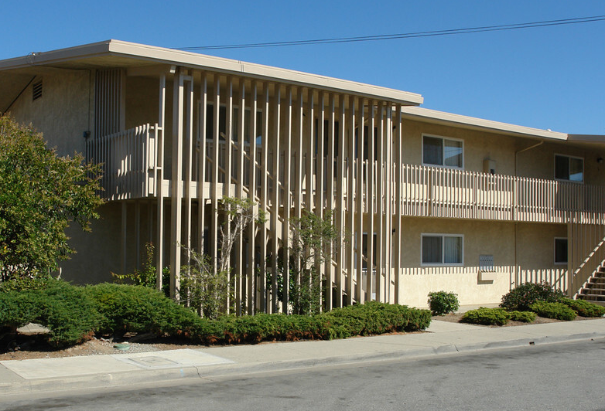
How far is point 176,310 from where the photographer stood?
42.4 feet

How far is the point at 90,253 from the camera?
16.7 metres

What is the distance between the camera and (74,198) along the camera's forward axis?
13.4 metres

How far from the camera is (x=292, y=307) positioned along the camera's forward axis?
15539 mm

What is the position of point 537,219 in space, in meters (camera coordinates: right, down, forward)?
(7.57, 0.44, 22.95)

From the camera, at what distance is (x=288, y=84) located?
15.7 metres

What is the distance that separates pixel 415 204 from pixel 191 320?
894 centimetres

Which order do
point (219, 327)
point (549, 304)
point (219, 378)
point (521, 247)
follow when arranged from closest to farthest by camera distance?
1. point (219, 378)
2. point (219, 327)
3. point (549, 304)
4. point (521, 247)

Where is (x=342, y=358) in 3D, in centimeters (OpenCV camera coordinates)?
(69, 264, 1224)

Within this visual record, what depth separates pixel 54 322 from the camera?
11343 mm

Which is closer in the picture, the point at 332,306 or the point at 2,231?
the point at 2,231

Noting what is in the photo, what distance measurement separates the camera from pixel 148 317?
12726 mm

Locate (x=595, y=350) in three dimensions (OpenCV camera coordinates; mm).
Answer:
(5888, 2916, 14266)

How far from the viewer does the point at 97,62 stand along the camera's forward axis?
49.3 ft

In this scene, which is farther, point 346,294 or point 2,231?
point 346,294

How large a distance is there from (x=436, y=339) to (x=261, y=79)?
6606mm

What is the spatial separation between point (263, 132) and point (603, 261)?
615 inches

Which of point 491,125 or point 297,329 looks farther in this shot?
point 491,125

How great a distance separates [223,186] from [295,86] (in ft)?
9.73

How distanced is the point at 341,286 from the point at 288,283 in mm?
1683

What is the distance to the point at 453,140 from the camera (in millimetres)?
22314

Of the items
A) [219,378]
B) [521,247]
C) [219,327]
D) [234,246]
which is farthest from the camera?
[521,247]

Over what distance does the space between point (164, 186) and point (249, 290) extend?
301 centimetres
